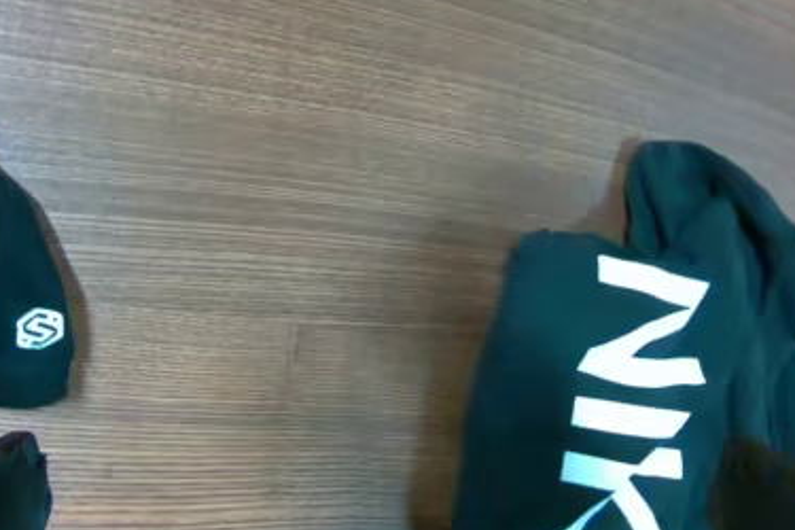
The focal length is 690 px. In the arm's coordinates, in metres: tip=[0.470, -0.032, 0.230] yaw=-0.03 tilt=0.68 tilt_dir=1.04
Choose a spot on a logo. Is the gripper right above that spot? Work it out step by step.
Logo: at (41, 321)
Spot straight below the gripper: (189, 355)
Error right in the picture: about -0.062 m
Error up in the picture: about 0.015 m
Picture right, in the arm's axes = (cos(yaw), sin(yaw)) = (cos(-0.03), sin(-0.03)) = (1.000, -0.030)
Picture up, in the arm's axes = (-sin(yaw), cos(yaw)) = (0.030, 1.000)
Move = error right * picture right + error up * picture up = -0.062 * (1.000, -0.030) + 0.015 * (0.030, 1.000) = (-0.062, 0.017) m
Target = tip + move = (0.470, -0.032) + (-0.062, 0.017) = (0.408, -0.015) m
Distance to move = sqrt((-0.062)^2 + 0.017^2) = 0.064 m
Lined up (within 0.02 m)? 0.064 >= 0.02, so no
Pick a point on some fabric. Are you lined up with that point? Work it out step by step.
Fabric: at (654, 331)
Spot straight below the gripper: (189, 355)
Error right in the picture: about 0.222 m
Error up in the picture: about 0.013 m
Picture right, in the arm's axes = (cos(yaw), sin(yaw)) = (cos(-0.03), sin(-0.03)) = (1.000, -0.030)
Picture up, in the arm's axes = (-sin(yaw), cos(yaw)) = (0.030, 1.000)
Move = error right * picture right + error up * picture up = 0.222 * (1.000, -0.030) + 0.013 * (0.030, 1.000) = (0.222, 0.006) m
Target = tip + move = (0.470, -0.032) + (0.222, 0.006) = (0.692, -0.026) m
Distance to move = sqrt(0.222^2 + 0.006^2) = 0.222 m
Lined up (within 0.02 m)? 0.222 >= 0.02, so no
